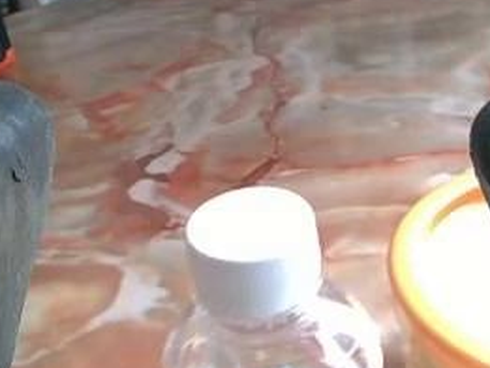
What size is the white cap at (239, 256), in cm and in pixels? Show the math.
True size ≈ 3.0 cm
Opposite edges: (190, 265), (317, 242)
Size in pixels = √((317 - 190)² + (265 - 242)²) = 129 px
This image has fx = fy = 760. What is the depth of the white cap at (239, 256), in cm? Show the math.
Distance from the camera = focal length · true size / size in pixels = 760 · 3.0 / 129 = 17.7 cm
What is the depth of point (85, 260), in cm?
40.9
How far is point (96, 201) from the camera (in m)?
0.46
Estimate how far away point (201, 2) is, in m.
0.83
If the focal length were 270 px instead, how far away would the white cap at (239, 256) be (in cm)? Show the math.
Distance from the camera = focal length · true size / size in pixels = 270 · 3.0 / 129 = 6.3 cm
